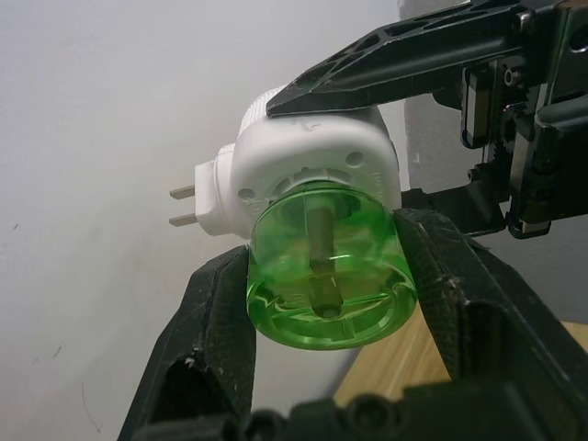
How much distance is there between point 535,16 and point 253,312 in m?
0.104

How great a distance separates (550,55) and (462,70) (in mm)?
22

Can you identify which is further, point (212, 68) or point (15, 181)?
point (212, 68)

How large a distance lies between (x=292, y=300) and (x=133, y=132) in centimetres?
14.8

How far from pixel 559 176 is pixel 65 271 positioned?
202mm

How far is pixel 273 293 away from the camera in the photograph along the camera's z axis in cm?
9.2

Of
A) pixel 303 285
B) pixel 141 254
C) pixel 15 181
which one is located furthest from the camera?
pixel 141 254

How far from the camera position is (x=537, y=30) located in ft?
0.302

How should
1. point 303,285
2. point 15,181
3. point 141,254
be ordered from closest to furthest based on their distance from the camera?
point 303,285, point 15,181, point 141,254

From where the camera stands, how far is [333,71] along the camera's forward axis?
9.9 centimetres

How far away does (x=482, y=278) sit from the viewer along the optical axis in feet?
0.215

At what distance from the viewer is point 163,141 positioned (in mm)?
211

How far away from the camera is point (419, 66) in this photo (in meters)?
0.095

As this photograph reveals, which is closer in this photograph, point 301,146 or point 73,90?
point 301,146

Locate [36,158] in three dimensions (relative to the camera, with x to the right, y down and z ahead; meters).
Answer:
(-0.112, -0.026, 0.154)

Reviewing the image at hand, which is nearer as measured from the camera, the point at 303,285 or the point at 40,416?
the point at 303,285

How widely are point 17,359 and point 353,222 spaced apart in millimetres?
162

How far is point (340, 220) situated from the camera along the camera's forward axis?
0.098 metres

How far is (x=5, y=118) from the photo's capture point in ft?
0.470

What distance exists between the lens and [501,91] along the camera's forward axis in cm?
10.8

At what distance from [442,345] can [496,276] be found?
0.70 inches

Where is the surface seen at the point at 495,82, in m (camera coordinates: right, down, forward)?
(0.059, -0.040, 0.105)

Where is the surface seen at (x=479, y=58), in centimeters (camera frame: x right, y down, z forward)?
(5.0, -4.3, 9.7)
